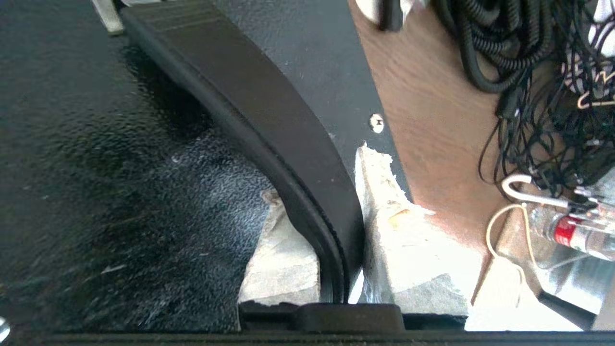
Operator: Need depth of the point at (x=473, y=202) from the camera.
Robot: about 0.620m
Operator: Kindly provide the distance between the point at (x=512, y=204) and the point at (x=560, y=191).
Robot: about 0.148m
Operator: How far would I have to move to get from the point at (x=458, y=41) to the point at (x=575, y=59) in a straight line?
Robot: about 0.291m
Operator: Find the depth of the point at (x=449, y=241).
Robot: about 0.615m
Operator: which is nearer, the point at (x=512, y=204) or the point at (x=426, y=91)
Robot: the point at (x=426, y=91)
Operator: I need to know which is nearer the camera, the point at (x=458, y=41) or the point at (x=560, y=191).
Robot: the point at (x=458, y=41)
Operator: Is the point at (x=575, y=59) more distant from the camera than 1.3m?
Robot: no
